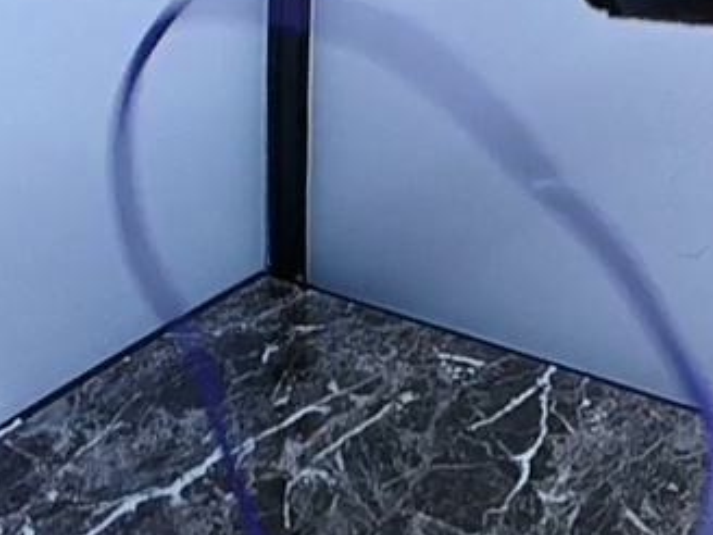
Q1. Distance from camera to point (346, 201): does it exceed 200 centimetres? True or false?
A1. False.

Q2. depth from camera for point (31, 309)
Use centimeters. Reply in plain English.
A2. 53.9 centimetres.

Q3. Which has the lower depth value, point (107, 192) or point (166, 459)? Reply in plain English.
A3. Point (166, 459) is nearer.

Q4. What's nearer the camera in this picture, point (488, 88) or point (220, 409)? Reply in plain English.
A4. Point (220, 409) is nearer.

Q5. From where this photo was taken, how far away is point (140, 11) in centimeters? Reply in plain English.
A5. It's roughly 56.1 centimetres from the lens.

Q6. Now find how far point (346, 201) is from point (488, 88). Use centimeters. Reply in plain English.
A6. Around 19.6 centimetres.

